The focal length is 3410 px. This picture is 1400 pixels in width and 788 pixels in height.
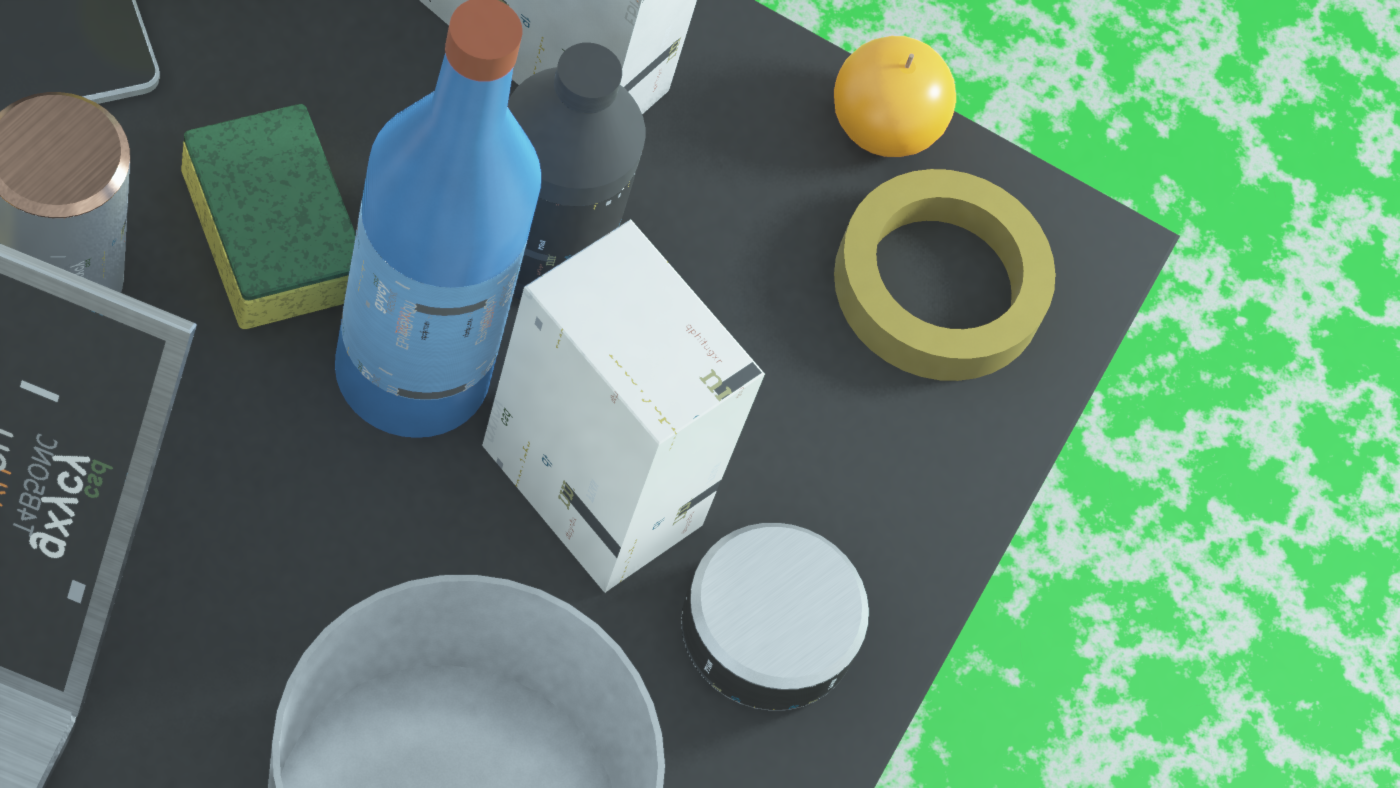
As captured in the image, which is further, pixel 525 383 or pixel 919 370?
pixel 919 370

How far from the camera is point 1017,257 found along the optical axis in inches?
67.98

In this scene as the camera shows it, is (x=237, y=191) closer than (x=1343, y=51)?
Yes

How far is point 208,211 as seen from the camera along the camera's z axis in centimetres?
164.8

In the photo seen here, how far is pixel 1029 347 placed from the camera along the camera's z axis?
172.5 cm

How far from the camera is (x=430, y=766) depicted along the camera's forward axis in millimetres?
1563

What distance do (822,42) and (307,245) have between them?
315 millimetres

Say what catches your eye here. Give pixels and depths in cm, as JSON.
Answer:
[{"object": "box", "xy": [619, 404], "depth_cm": 149.3}]

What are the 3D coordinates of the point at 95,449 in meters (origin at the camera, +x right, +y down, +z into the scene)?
(-0.259, 0.024, 1.462)

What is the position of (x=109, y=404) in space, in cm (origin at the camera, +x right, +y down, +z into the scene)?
(-25.1, 0.4, 144.9)

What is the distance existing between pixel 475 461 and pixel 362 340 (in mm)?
95

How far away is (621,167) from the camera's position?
159.4 centimetres

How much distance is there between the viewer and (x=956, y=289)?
1734 millimetres

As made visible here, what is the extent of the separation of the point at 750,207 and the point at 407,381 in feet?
0.766

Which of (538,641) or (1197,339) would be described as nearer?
(538,641)

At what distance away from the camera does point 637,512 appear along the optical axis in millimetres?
1547

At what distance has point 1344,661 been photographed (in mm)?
2418

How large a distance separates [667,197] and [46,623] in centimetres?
40.2
